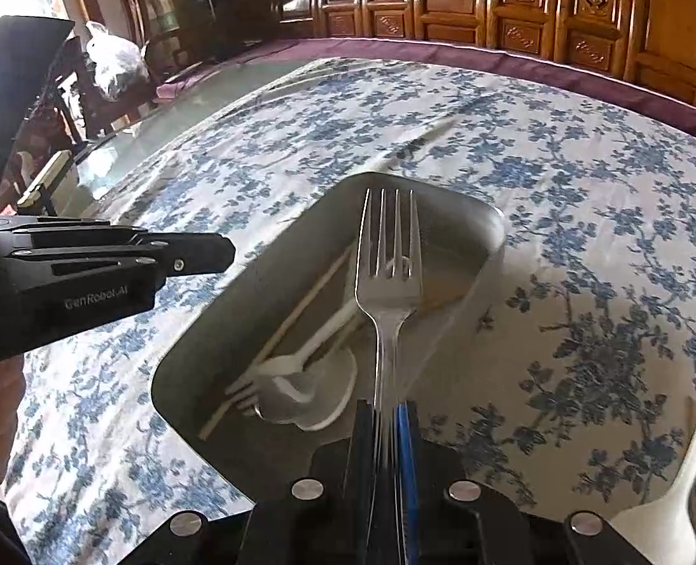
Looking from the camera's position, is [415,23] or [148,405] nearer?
[148,405]

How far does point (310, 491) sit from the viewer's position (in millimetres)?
76

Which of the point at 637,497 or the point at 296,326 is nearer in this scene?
the point at 637,497

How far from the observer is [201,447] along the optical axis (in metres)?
0.209

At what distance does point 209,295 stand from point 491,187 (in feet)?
0.844

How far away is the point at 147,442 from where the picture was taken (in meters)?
0.219

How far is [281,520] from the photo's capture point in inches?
2.62

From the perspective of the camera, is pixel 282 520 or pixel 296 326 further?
pixel 296 326

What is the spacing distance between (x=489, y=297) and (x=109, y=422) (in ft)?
0.912

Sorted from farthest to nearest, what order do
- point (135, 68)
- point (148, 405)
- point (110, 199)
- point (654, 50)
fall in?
point (135, 68)
point (654, 50)
point (110, 199)
point (148, 405)

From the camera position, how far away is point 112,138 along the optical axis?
69.6cm

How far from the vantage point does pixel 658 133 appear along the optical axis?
14.84 inches

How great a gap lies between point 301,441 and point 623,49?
4.041ft

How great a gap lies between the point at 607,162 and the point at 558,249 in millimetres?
170

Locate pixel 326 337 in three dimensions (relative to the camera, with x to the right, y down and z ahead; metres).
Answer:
(-0.013, 0.033, 0.236)

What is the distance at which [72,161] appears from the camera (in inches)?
21.36

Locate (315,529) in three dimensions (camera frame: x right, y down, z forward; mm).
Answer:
(-8, 50, 69)

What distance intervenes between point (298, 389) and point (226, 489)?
7.3 centimetres

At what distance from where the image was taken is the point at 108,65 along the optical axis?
1368mm

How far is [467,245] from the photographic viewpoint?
256 mm

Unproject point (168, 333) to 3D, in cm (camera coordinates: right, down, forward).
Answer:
(-14.0, 3.7, 28.0)

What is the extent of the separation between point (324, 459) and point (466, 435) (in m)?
0.127

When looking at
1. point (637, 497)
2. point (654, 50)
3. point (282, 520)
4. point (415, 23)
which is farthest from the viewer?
point (415, 23)
